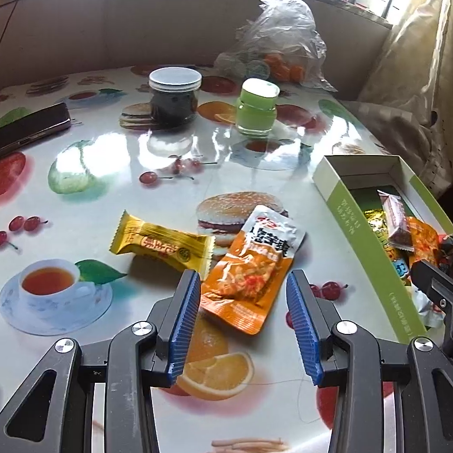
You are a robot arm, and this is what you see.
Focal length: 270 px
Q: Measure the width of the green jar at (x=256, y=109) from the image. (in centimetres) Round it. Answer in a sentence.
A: The breadth of the green jar at (x=256, y=109) is about 5 centimeters.
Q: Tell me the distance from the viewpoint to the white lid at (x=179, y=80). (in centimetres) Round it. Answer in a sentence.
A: The estimated depth of the white lid at (x=179, y=80) from the camera is 30 centimeters.
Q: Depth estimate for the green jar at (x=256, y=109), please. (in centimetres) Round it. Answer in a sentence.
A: Relative to the camera, the green jar at (x=256, y=109) sits at a depth of 32 centimeters.
